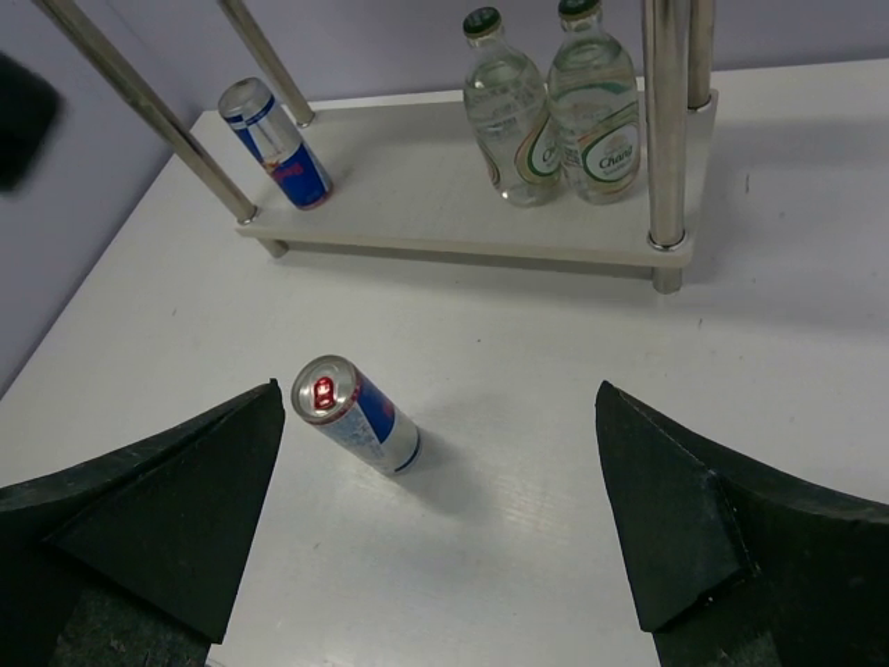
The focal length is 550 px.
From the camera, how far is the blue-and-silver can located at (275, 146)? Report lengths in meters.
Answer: That's 0.53 meters.
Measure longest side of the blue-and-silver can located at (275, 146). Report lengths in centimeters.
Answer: I'd guess 14 centimeters.
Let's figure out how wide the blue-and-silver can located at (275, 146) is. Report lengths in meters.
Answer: I'd say 0.05 meters.
